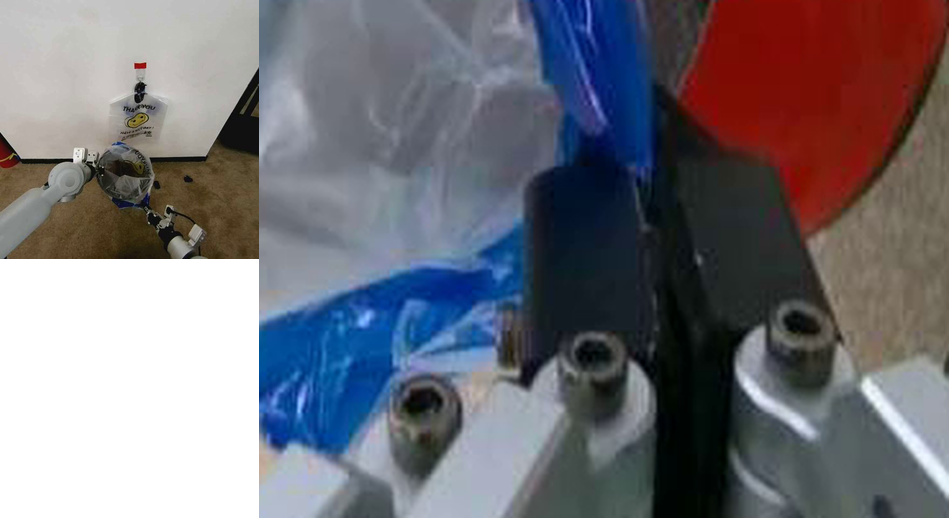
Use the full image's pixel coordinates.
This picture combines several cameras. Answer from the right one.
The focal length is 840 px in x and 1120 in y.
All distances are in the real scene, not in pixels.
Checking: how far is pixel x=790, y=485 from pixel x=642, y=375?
18 mm
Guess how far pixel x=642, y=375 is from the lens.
94 mm
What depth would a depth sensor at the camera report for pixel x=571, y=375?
88 mm
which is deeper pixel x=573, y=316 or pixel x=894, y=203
pixel x=894, y=203
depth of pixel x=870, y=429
82 mm
